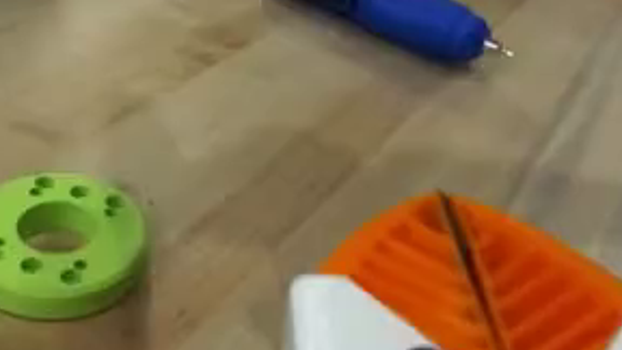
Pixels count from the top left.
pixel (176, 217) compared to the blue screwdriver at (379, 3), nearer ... pixel (176, 217)
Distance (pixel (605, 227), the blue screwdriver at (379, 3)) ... 0.251 meters
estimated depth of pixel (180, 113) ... 0.511 meters
